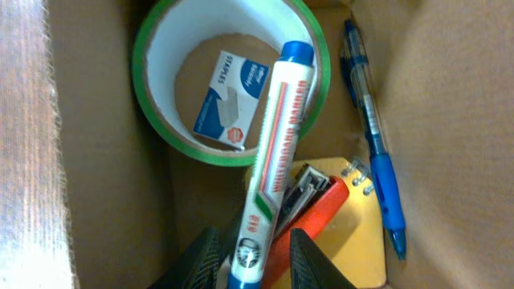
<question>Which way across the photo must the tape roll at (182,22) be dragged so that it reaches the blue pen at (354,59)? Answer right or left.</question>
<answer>right</answer>
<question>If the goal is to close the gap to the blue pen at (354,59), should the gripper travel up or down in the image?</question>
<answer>up</answer>
